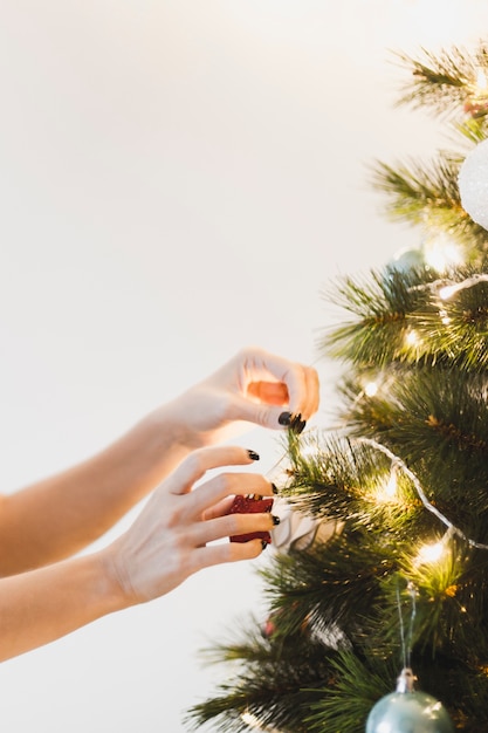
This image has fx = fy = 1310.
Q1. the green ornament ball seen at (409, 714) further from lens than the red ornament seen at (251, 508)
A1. No.

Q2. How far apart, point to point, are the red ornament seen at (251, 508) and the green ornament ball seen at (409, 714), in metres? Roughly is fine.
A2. 0.29 metres.

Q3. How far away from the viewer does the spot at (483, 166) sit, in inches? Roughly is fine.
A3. 44 inches.

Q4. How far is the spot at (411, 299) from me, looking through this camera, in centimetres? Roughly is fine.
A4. 124 centimetres.

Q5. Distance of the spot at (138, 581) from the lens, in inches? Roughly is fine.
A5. 48 inches.

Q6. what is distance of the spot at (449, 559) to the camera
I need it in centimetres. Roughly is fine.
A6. 104 centimetres.

